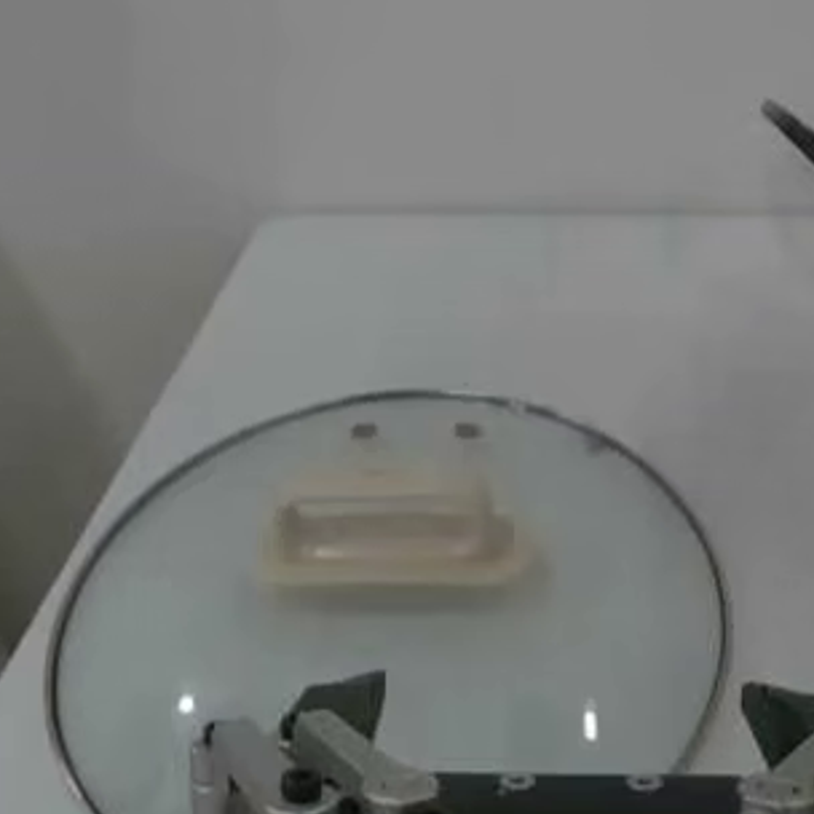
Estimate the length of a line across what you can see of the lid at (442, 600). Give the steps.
Physical span ≈ 27.9 cm
Endpoints: (48, 699), (702, 536)
Apparent span = √((702 - 48)² + (699 - 536)²) = 674 px
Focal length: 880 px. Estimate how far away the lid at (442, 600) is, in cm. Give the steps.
Distance = focal length × physical span / apparent span = 880 × 27.9 / 674 = 36.4 cm
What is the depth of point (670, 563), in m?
0.39
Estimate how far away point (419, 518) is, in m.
0.35
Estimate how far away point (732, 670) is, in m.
0.35
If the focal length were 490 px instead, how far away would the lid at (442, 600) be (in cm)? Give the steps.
Distance = focal length × physical span / apparent span = 490 × 27.9 / 674 = 20.3 cm
